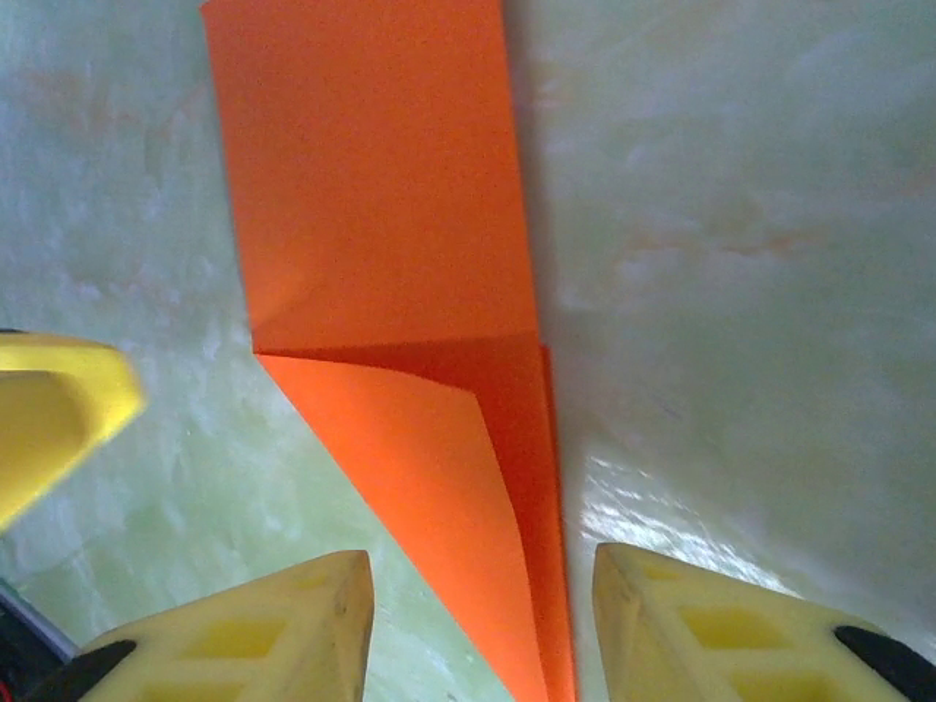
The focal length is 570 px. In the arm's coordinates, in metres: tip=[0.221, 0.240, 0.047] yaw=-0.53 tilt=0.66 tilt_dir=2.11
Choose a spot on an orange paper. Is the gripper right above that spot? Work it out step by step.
Orange paper: at (366, 108)
Spot straight below the gripper: (576, 500)
Gap right in the picture ≈ -0.052 m
Gap up in the picture ≈ 0.089 m
Picture right, in the arm's axes = (cos(yaw), sin(yaw)) = (cos(-0.53), sin(-0.53)) = (0.863, -0.506)
Picture up, in the arm's axes = (-sin(yaw), cos(yaw)) = (0.506, 0.863)
Move = gap right · picture right + gap up · picture up = -0.052 · (0.863, -0.506) + 0.089 · (0.506, 0.863) = (0.000, 0.103) m
Target = tip + move = (0.221, 0.240) + (0.000, 0.103) = (0.221, 0.343) m
Distance to move = √(0.000² + 0.103²) = 0.103 m
Lined up (within 0.02 m)? 0.103 ≥ 0.02, so no
